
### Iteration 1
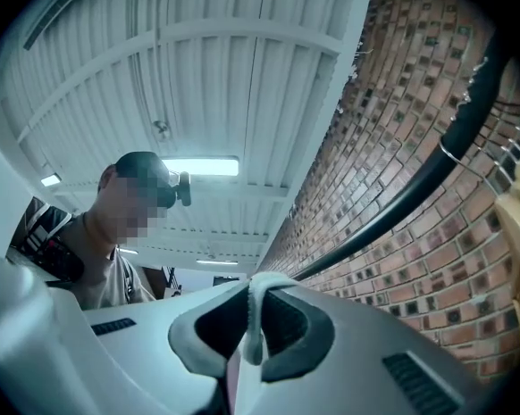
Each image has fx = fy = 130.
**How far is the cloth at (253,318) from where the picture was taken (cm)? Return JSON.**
{"value_cm": 8.7}

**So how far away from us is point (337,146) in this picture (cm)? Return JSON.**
{"value_cm": 76.4}

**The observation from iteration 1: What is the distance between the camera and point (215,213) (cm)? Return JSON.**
{"value_cm": 238.1}

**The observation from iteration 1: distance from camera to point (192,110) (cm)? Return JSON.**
{"value_cm": 107.2}


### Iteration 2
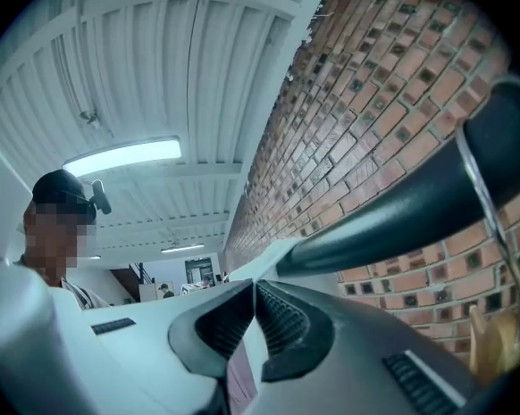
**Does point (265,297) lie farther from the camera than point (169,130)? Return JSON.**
{"value": false}

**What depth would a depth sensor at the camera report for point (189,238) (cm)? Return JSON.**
{"value_cm": 364.2}


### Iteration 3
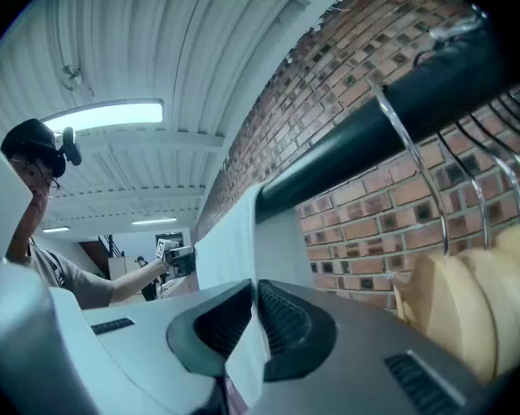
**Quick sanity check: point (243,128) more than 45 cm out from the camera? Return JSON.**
{"value": true}

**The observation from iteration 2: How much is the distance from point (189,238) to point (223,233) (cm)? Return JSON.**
{"value_cm": 103.8}

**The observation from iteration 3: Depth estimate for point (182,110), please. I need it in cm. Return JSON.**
{"value_cm": 111.3}

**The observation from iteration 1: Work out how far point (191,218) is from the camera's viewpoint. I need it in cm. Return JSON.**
{"value_cm": 246.1}

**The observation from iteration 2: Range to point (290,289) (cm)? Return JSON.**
{"value_cm": 8.6}

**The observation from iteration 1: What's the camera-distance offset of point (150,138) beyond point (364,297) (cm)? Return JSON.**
{"value_cm": 75.1}

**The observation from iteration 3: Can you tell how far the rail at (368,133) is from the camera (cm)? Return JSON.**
{"value_cm": 4.2}

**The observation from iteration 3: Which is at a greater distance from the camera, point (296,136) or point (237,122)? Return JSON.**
{"value": "point (237,122)"}

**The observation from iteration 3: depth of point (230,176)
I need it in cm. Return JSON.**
{"value_cm": 128.1}

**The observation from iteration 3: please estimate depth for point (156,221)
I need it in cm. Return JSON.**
{"value_cm": 288.2}

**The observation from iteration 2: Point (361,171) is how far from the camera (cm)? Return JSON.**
{"value_cm": 38.2}

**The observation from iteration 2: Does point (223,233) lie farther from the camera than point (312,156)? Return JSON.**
{"value": true}

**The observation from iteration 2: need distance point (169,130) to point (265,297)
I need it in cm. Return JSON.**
{"value_cm": 158.1}

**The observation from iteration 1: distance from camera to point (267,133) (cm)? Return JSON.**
{"value_cm": 132.9}

